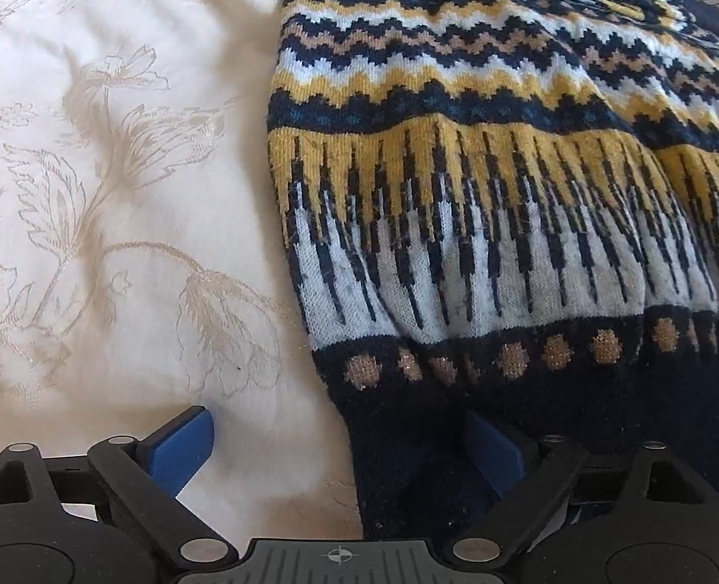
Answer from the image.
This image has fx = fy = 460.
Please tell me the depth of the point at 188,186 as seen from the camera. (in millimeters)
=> 152 millimetres.
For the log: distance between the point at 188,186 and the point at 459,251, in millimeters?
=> 97 millimetres.
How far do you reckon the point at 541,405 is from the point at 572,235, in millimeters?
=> 63 millimetres.
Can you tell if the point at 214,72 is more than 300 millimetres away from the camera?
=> No.
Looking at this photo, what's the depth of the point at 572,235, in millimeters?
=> 156 millimetres.
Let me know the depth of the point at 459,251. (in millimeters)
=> 155 millimetres.
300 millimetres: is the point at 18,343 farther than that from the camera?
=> No.
